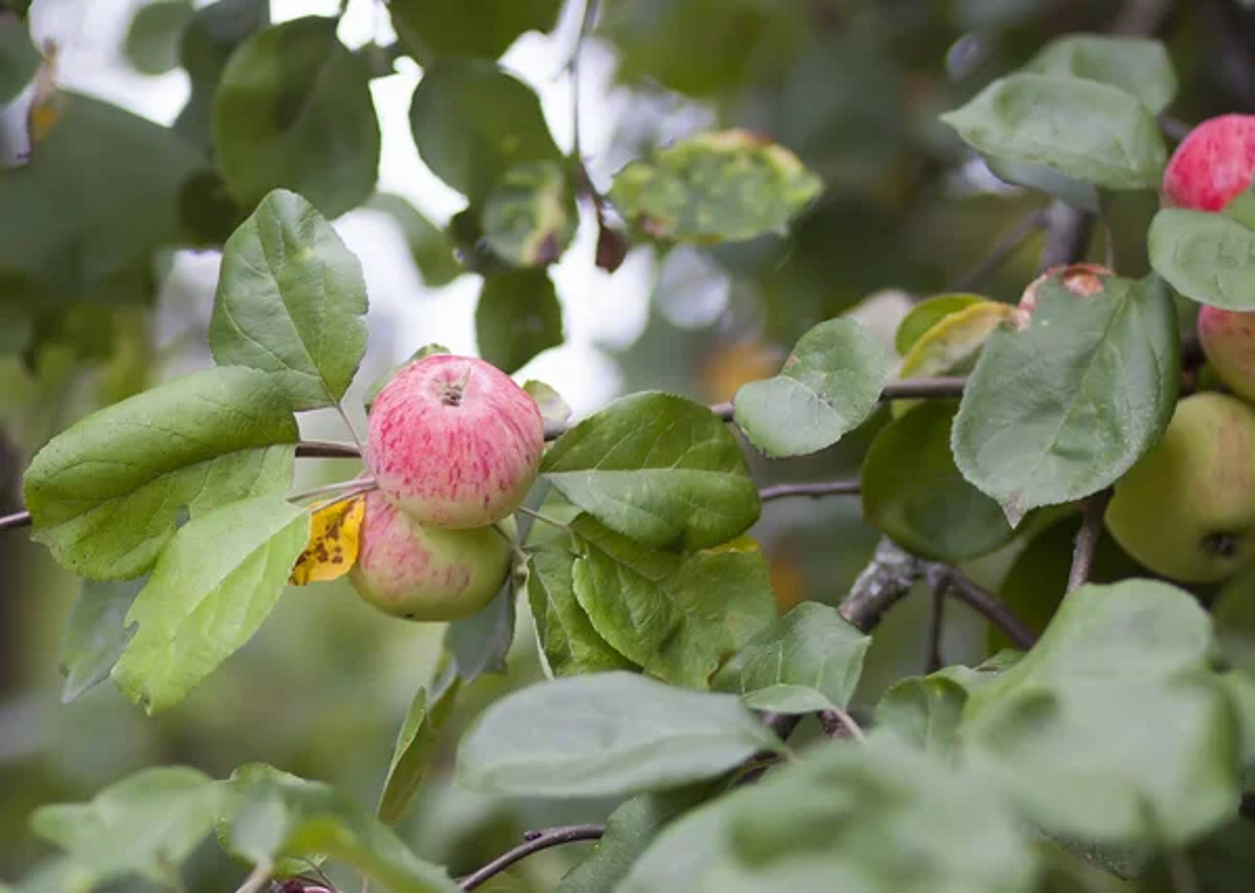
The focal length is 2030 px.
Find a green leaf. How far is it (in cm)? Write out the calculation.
Pixel: (607, 739)
Opposite edges: (461, 747), (766, 730)
Size in pixels = sqrt((766 - 461)^2 + (747 - 730)^2) = 305 px
Actual size: about 7.6 cm
Distance from the camera = focal length * actual size / size in pixels = 2030 * 7.6 / 305 = 50.6 cm
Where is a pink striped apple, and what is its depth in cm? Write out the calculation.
Pixel: (454, 442)
Opposite edges: (379, 392), (528, 490)
Size in pixels = sqrt((528 - 379)^2 + (490 - 392)^2) = 178 px
Actual size: about 5.3 cm
Distance from the camera = focal length * actual size / size in pixels = 2030 * 5.3 / 178 = 60.4 cm
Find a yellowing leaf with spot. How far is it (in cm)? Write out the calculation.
Pixel: (952, 346)
Opposite edges: (894, 404), (1009, 304)
Size in pixels = sqrt((1009 - 894)^2 + (404 - 304)^2) = 152 px
Actual size: about 5.2 cm
Distance from the camera = focal length * actual size / size in pixels = 2030 * 5.2 / 152 = 69.4 cm
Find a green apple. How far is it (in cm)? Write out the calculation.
Pixel: (427, 565)
Opposite edges: (358, 555), (507, 576)
Size in pixels = sqrt((507 - 358)^2 + (576 - 555)^2) = 150 px
Actual size: about 4.7 cm
Distance from the camera = focal length * actual size / size in pixels = 2030 * 4.7 / 150 = 63.6 cm
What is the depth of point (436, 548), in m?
0.629
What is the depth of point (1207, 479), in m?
0.656
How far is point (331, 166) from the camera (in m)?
0.752
